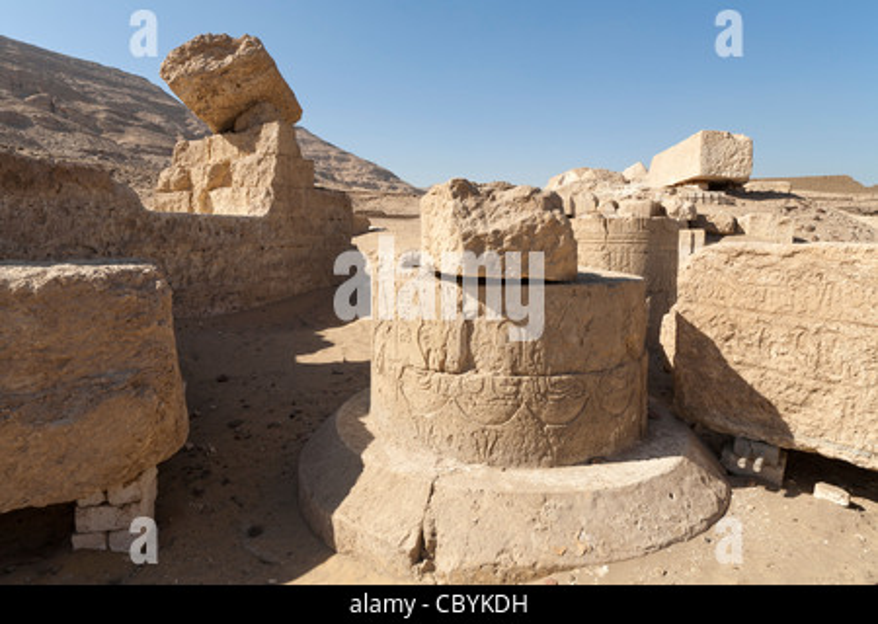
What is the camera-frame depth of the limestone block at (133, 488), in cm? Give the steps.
Opposite edges: (107, 502), (157, 475)
Actual span across the view ≈ 29.6 cm
Span in pixels = √((157 - 107)² + (502 - 475)²) = 57 px
Focal length ≈ 500 px
Depth = focal length × actual span / span in pixels = 500 × 29.6 / 57 = 259.6 cm
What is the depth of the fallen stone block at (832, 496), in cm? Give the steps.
Opposite edges: (813, 488), (851, 500)
Actual span across the view ≈ 23.0 cm
Span in pixels = √((851 - 813)² + (500 - 488)²) = 40 px
Depth = focal length × actual span / span in pixels = 500 × 23.0 / 40 = 287.5 cm
